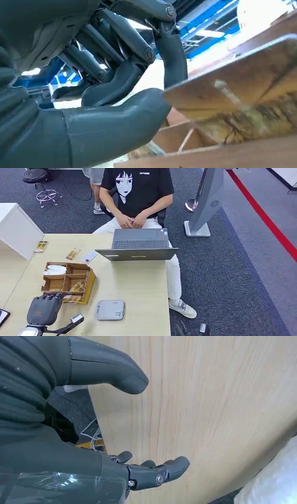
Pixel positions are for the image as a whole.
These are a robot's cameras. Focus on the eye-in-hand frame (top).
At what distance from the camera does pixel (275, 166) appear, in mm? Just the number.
78
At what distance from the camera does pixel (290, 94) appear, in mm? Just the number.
61
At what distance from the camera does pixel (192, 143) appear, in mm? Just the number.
134
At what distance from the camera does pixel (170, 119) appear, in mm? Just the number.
247
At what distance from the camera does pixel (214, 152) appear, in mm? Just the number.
102
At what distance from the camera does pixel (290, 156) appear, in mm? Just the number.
73
